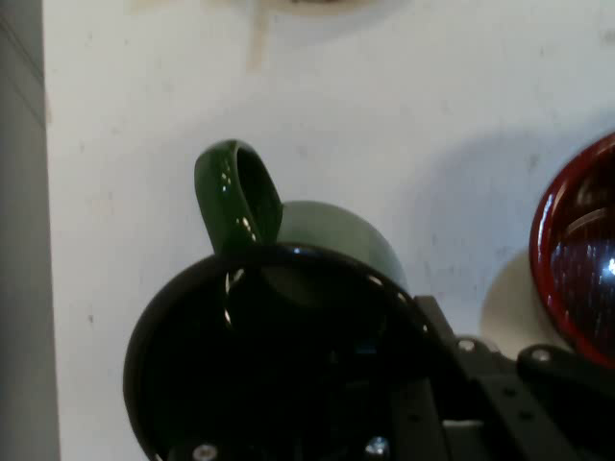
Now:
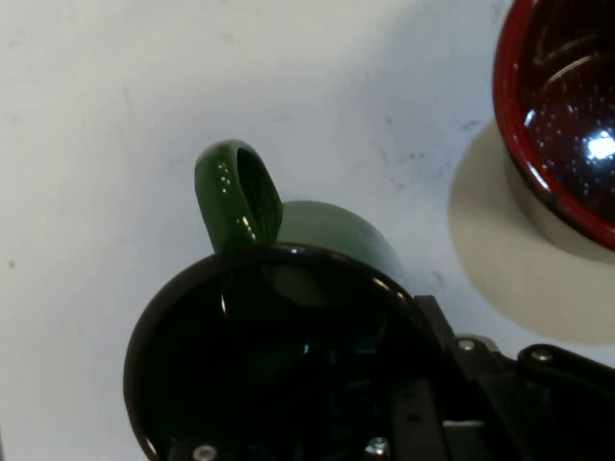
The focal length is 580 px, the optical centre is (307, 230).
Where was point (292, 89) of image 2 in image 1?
[353, 197]
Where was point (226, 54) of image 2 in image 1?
[299, 159]
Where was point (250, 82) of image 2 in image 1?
[317, 185]
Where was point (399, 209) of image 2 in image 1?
hidden
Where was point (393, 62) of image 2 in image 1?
[443, 188]
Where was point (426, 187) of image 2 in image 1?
[461, 298]
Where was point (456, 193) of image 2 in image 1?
[487, 307]
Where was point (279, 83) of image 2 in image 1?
[342, 190]
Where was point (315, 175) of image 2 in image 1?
hidden
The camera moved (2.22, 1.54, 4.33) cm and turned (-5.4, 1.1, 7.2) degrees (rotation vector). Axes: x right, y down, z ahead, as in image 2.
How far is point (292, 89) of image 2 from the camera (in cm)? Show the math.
Match in image 1: (353, 197)
Lens distortion: small
With the camera's turn undone = (353, 197) rotated by (5.4, -1.1, -7.2) degrees = (334, 137)
Parallax in y = 137 − 89 = 48 px
Pixels from centre = 137 − 230 = -93 px
Depth = (focal length × move down − pixels from centre × move ahead) / parallax = (580 × 1.54 − (-93) × 4.33) / 48 = (893.2 − (-402.69)) / 48 = 1295.89 / 48 = 27.0 cm
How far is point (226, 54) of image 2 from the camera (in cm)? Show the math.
Match in image 1: (299, 159)
Lens distortion: small
With the camera's turn undone = (299, 159) rotated by (5.4, -1.1, -7.2) degrees = (275, 105)
Parallax in y = 105 − 54 = 51 px
Pixels from centre = 105 − 230 = -125 px
Depth = (focal length × move down − pixels from centre × move ahead) / parallax = (580 × 1.54 − (-125) × 4.33) / 51 = (893.2 − (-541.25)) / 51 = 1434.45 / 51 = 28.1 cm
